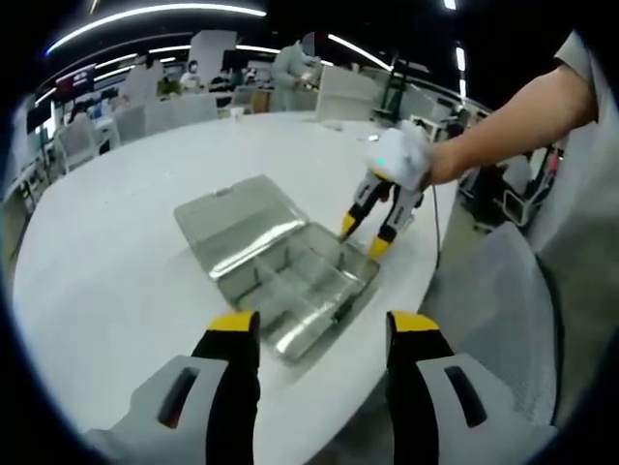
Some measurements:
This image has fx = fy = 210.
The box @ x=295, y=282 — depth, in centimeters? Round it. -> around 26 centimeters
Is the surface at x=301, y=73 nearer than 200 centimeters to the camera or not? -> yes
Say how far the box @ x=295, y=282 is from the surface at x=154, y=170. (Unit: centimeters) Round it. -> around 53 centimeters
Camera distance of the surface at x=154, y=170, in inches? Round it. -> around 17 inches
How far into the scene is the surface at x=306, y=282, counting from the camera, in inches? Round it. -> around 11 inches
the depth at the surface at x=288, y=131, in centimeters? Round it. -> around 86 centimeters
